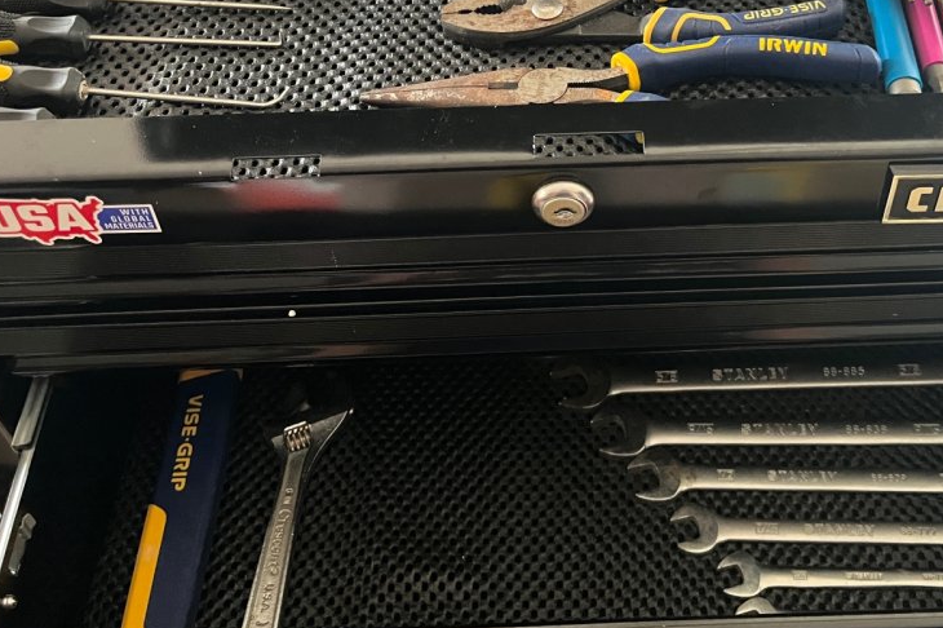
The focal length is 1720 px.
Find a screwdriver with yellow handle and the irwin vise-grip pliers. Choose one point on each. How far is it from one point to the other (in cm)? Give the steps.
Screwdriver with yellow handle: pixel (32, 84), depth ~ 75.8 cm
Irwin vise-grip pliers: pixel (646, 73), depth ~ 77.2 cm
Gap across the image ~ 27.1 cm
Depth gap = 77.2 - 75.8 = 1.4 cm
Distance = sqrt(gap across the image**2 + depth gap**2) = sqrt(27.1**2 + 1.4**2) = 27.1 cm
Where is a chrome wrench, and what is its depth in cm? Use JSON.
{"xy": [779, 372], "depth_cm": 85.9}
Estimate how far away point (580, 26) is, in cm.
80.2
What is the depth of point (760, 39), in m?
0.773
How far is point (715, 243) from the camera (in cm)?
74.2
